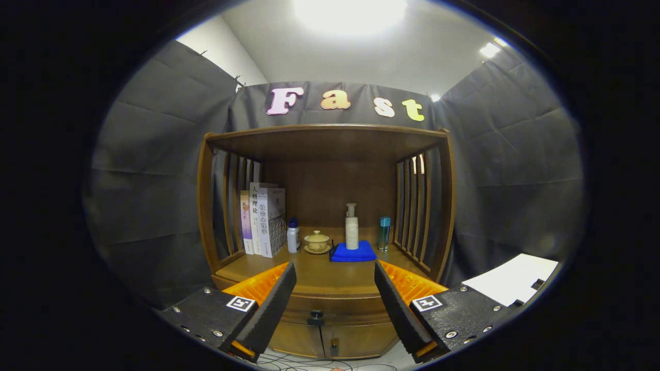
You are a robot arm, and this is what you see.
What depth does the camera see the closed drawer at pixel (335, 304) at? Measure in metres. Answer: 0.272 metres
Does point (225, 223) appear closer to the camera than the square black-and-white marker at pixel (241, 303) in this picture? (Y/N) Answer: N
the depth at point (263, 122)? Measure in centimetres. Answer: 104.5 centimetres
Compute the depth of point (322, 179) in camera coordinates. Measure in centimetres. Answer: 62.8 centimetres
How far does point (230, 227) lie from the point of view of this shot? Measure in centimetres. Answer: 39.7 centimetres
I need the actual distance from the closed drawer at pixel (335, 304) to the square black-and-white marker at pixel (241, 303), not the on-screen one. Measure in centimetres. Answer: 29.1 centimetres
